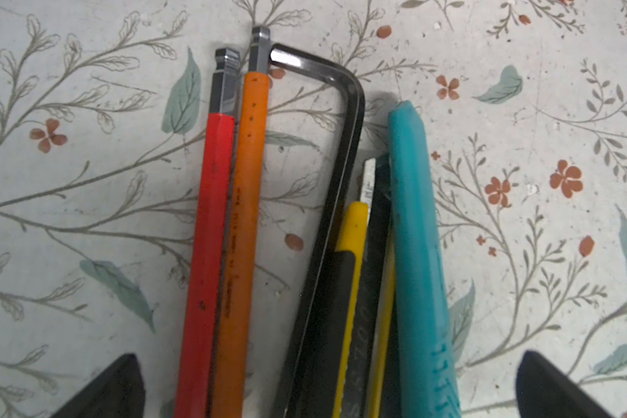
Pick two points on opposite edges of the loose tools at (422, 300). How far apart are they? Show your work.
Physical span ≈ 1.8 cm
Edge pixels: (395, 303), (446, 298)
Span in pixels = √((446 − 395)² + (303 − 298)²) = 51 px
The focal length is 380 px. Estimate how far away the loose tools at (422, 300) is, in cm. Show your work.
Distance from the camera = focal length × physical span / span in pixels = 380 × 1.8 / 51 = 13.4 cm
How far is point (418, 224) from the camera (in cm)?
14.2
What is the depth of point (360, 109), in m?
0.16
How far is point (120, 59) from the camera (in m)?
0.16
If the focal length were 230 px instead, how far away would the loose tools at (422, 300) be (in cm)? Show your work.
Distance from the camera = focal length × physical span / span in pixels = 230 × 1.8 / 51 = 8.1 cm
